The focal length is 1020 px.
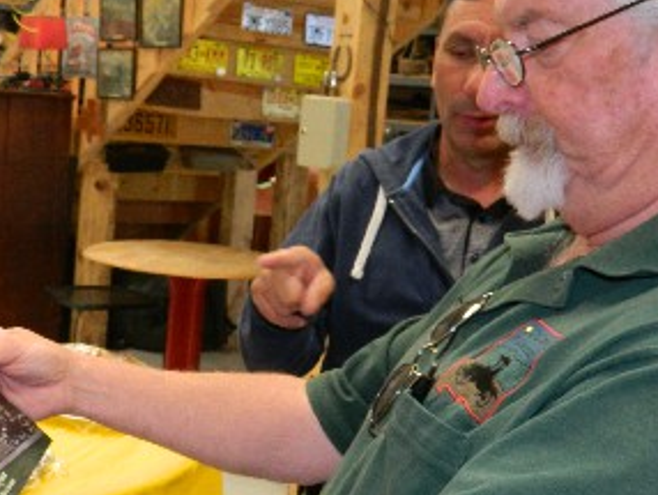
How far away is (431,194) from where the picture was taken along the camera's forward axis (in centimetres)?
247

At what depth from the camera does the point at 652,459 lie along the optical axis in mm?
738

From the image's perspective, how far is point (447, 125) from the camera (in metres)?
2.38

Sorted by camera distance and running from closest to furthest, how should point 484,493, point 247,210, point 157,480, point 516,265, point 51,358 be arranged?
point 484,493 < point 516,265 < point 51,358 < point 157,480 < point 247,210

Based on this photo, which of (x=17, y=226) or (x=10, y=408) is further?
(x=17, y=226)

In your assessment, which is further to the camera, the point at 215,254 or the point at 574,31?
the point at 215,254

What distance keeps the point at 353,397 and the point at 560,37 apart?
0.59 meters

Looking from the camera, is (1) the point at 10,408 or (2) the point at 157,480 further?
(2) the point at 157,480

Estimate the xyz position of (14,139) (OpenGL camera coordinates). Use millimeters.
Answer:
(-1671, 577, -5345)

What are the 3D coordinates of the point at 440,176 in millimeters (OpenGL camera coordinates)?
(257, 165, -2469)

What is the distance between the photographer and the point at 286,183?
24.1ft

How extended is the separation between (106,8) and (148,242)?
1281 millimetres

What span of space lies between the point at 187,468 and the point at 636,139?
5.60 ft

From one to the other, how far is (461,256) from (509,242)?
118cm

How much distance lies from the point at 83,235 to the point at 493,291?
16.7 ft

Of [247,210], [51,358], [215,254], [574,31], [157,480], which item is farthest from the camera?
[247,210]

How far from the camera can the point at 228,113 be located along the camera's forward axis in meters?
6.26

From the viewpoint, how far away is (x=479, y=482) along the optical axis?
2.53ft

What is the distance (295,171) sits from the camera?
7.31 metres

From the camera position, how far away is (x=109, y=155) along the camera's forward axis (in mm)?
5914

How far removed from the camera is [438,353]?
108 cm

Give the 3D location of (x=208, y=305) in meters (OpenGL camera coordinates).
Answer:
(-0.79, -0.37, -6.59)

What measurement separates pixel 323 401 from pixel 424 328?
205mm
